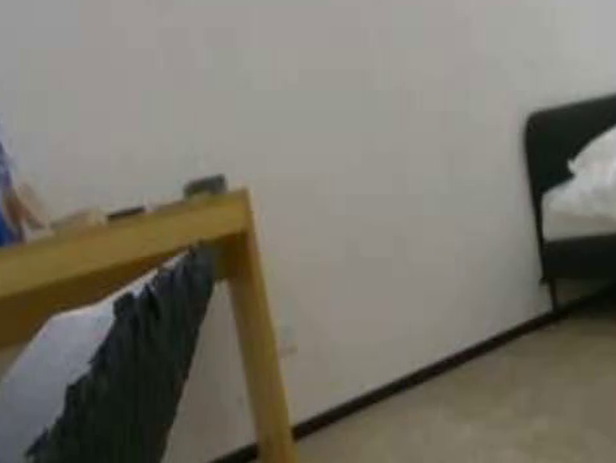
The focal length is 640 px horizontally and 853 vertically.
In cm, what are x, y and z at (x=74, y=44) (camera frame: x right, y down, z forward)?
(-81.9, -50.2, 250.5)

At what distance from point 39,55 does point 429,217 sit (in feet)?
5.353

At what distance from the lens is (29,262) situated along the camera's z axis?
2.056 m

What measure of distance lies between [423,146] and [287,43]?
72.0 centimetres

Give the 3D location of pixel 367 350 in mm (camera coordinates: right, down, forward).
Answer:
(275, 394, 2808)

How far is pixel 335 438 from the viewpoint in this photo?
2.556 meters

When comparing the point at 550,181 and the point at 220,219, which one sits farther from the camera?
the point at 550,181

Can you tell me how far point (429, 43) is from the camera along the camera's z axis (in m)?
3.014

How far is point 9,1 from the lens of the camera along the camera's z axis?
2444mm

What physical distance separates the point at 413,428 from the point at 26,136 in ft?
5.186

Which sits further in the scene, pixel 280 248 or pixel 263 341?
pixel 280 248

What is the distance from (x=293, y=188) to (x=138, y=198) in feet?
1.993

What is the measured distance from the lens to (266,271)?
2.684 meters

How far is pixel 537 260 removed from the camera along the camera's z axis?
3.151 m

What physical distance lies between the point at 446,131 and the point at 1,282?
1896 mm

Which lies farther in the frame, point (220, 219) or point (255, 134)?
point (255, 134)

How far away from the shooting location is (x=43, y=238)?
2.106 metres

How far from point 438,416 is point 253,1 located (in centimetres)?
147.6

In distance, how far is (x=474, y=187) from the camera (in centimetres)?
305.1

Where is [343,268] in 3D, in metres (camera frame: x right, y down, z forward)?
(0.165, 0.119, 2.800)

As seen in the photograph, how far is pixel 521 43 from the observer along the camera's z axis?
3.199 meters
